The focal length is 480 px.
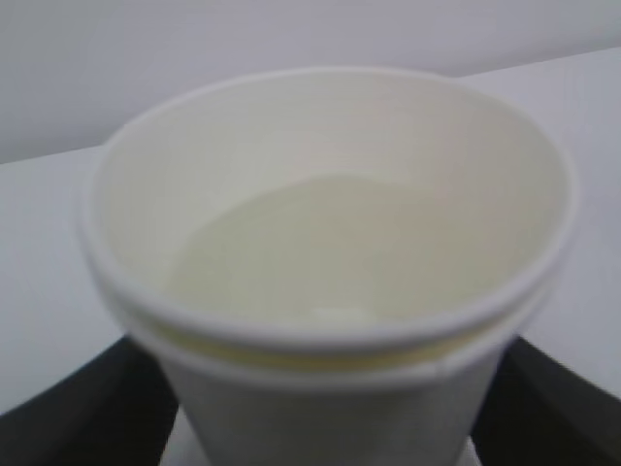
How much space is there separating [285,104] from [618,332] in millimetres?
127

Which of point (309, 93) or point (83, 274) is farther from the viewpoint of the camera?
point (83, 274)

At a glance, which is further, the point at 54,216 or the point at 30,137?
the point at 30,137

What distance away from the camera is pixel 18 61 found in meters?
0.261

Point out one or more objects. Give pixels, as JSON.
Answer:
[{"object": "water", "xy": [320, 257]}]

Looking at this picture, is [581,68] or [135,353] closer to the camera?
[135,353]

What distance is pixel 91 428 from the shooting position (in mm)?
75

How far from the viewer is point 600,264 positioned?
0.177 metres

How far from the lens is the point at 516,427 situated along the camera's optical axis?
0.287 feet

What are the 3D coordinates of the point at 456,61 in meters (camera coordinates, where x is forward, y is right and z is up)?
(0.371, 0.113, 0.120)

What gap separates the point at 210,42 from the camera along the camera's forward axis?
0.958ft

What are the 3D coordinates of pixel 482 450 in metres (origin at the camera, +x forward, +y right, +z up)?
(0.103, 0.037, -0.050)

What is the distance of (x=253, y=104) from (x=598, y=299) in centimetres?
13.5

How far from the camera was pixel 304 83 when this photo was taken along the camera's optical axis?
0.105 m

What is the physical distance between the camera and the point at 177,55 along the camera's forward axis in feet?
0.951

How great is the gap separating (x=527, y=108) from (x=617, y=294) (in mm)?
169

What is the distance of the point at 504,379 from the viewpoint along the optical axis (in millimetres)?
92

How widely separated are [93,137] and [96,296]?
0.520 feet
